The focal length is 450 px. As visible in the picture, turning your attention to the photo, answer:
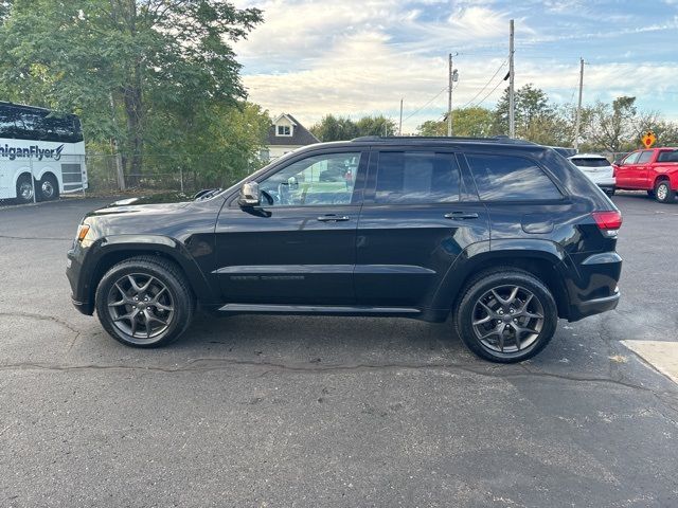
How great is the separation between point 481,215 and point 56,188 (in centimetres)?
1761

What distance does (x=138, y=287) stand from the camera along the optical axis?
3.90 m

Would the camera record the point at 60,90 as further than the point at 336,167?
Yes

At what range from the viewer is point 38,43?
47.3 ft

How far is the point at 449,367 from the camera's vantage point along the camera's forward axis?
3.67m

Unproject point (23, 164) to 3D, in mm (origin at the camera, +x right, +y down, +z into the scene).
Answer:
(-10707, -3041, 15156)

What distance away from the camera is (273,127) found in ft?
170

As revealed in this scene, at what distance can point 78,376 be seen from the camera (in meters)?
3.45

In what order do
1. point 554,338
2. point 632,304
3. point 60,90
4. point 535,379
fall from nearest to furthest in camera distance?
point 535,379 → point 554,338 → point 632,304 → point 60,90

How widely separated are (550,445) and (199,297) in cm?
289

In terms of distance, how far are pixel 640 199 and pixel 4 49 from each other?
2342 cm

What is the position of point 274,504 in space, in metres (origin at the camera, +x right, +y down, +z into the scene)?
(-0.32, 1.25, 2.22)

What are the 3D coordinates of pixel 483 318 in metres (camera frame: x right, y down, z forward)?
(1.21, 0.54, 3.75)

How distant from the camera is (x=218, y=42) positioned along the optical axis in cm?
1772

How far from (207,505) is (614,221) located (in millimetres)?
3566

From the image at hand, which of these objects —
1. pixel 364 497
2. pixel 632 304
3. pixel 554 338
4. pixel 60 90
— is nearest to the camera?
pixel 364 497

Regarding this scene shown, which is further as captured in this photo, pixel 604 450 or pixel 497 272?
pixel 497 272

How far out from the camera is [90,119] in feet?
50.4

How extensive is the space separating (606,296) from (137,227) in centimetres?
401

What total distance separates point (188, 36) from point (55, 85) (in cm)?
526

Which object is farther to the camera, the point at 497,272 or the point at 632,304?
the point at 632,304

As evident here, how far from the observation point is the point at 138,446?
8.68ft

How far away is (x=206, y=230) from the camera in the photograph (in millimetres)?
3764
